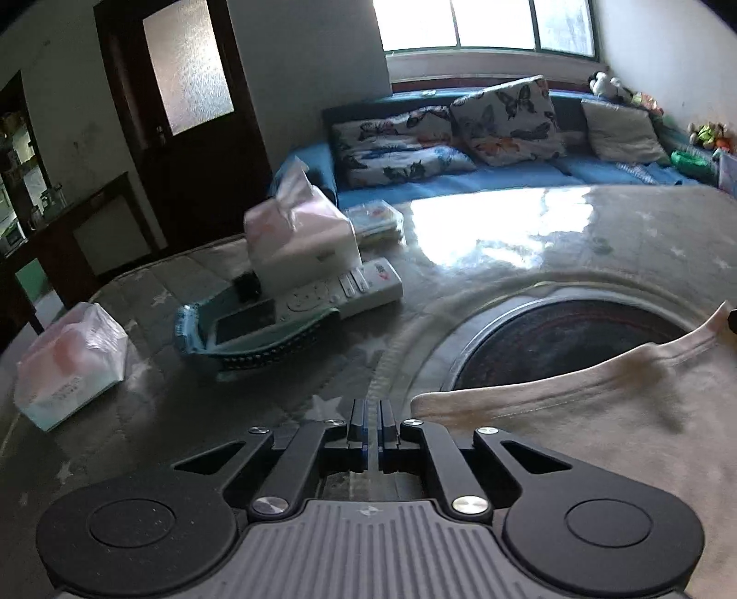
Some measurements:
1. Is the camera closer to the spot at pixel (85, 280) than to the spot at pixel (365, 244)?
No
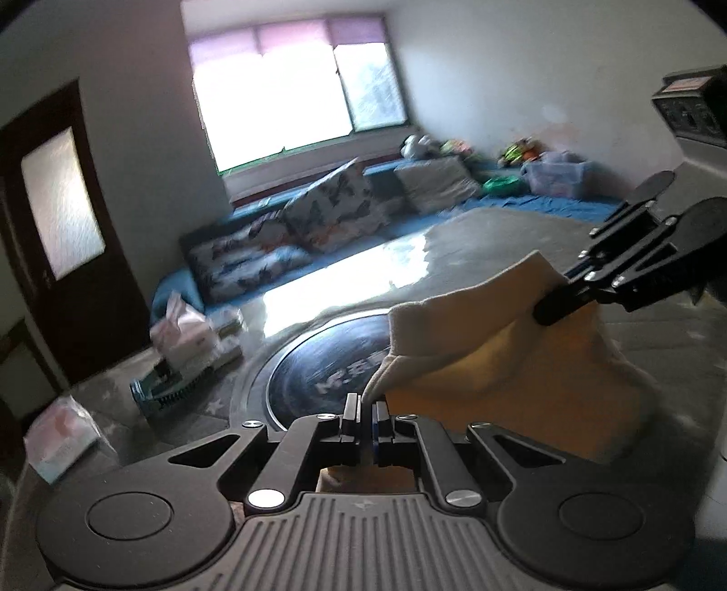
2. Is the camera closer to the spot at pixel (619, 453) than to the spot at pixel (136, 321)?
Yes
